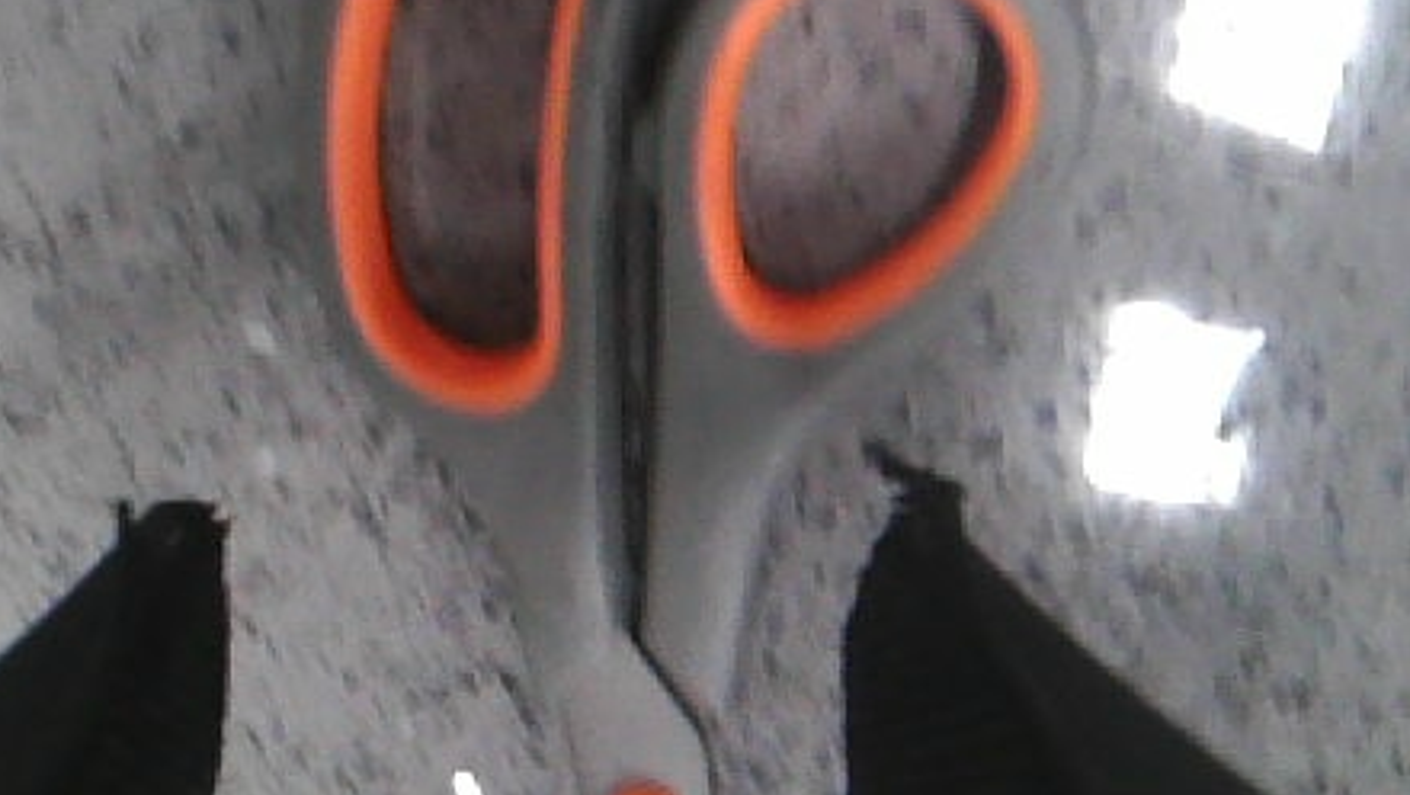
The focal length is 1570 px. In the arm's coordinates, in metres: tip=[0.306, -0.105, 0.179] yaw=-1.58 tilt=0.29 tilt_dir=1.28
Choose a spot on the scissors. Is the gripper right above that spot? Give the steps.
Scissors: pixel (661, 325)
Where the gripper would land: (674, 355)
Error right in the image ~ -0.003 m
Error up in the image ~ 0.002 m
Image right, in the arm's axes = (cos(yaw), sin(yaw)) = (cos(-1.58), sin(-1.58)) = (-0.009, -1.000)
Image up, in the arm's axes = (-sin(yaw), cos(yaw)) = (1.000, -0.009)
Move = error right * image right + error up * image up = -0.003 * (-0.009, -1.000) + 0.002 * (1.000, -0.009) = (0.002, 0.003) m
Target = tip + move = (0.306, -0.105) + (0.002, 0.003) = (0.308, -0.102) m
Length of the move = sqrt(0.002**2 + 0.003**2) = 0.004 m
Lined up (within 0.02 m)? 0.004 < 0.02, so yes
